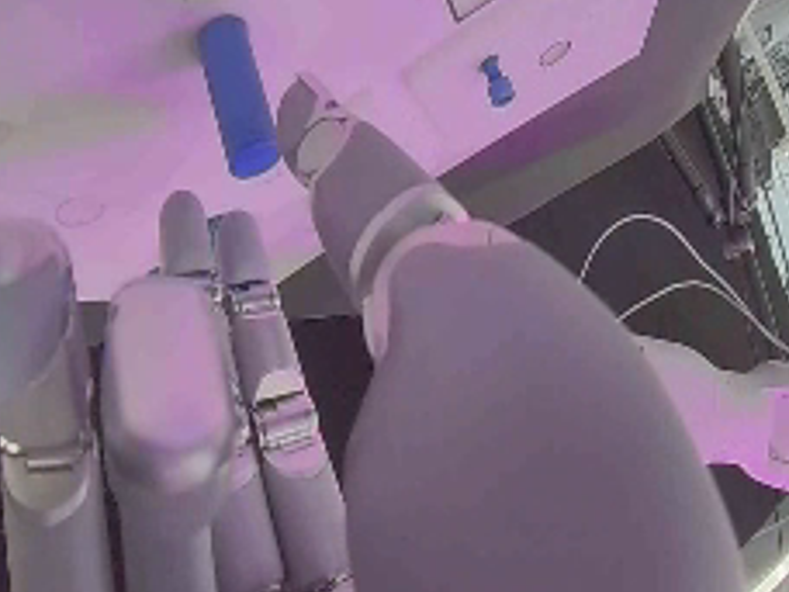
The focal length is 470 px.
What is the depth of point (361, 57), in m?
0.19
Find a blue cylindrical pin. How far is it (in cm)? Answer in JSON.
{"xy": [230, 64], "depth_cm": 12.5}
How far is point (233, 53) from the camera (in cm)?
12.6
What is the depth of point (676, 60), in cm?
37.1
